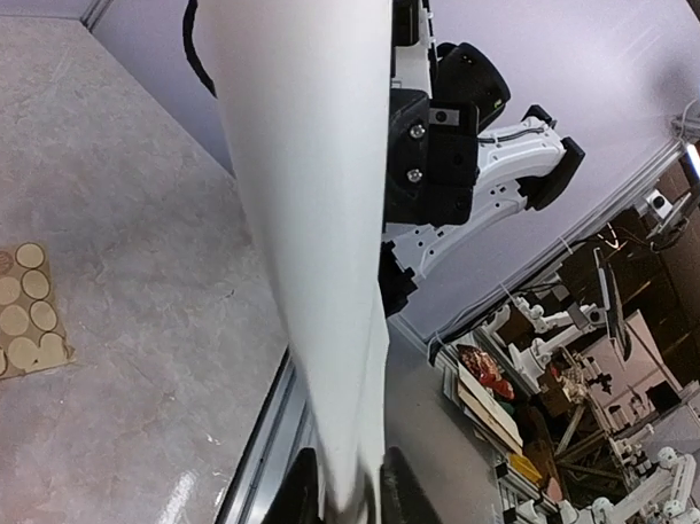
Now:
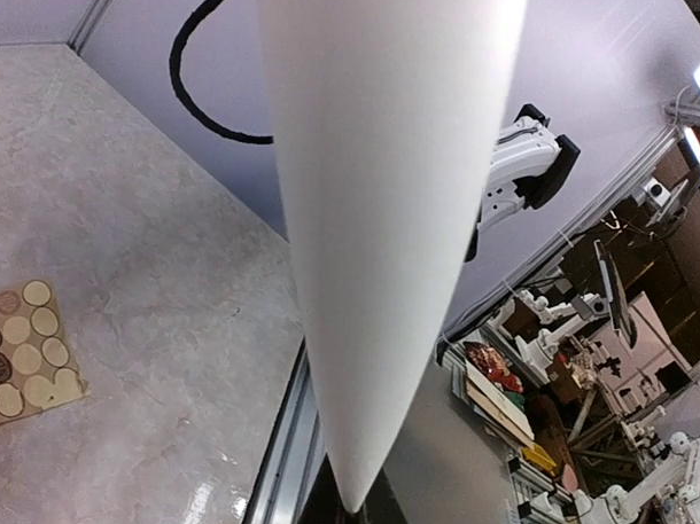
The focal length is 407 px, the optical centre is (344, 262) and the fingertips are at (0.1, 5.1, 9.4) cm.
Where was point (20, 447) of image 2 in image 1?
out of view
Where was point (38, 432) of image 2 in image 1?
[19, 395]
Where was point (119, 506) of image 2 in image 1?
[96, 477]
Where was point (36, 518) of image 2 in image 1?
[8, 483]
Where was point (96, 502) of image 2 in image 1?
[72, 472]
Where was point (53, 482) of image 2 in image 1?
[30, 447]
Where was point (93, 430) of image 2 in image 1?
[75, 398]
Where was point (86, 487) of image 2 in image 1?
[63, 455]
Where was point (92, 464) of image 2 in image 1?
[71, 433]
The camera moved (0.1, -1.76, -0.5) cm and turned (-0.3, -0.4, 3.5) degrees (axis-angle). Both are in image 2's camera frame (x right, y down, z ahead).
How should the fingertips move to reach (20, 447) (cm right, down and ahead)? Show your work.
In image 1: out of view, so can't triangulate
Estimated depth ≈ 20.0 cm
Right of the camera ≈ -22.8 cm
Down from the camera ≈ 13.1 cm
Offset = (right, down, depth) - fingertips = (-22.8, 13.1, 20.0) - (0.1, 5.1, 9.4) = (-22.9, 8.0, 10.6) cm
If I closed now, would that point be between the fingertips? no
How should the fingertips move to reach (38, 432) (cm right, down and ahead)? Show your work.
In image 1: (19, 395)
Lens distortion: too large to triangulate
Estimated depth ≈ 21.9 cm
Right of the camera ≈ -22.4 cm
Down from the camera ≈ 12.5 cm
Offset = (right, down, depth) - fingertips = (-22.4, 12.5, 21.9) - (0.1, 5.1, 9.4) = (-22.5, 7.4, 12.5) cm
If I closed now, would that point be between the fingertips? no
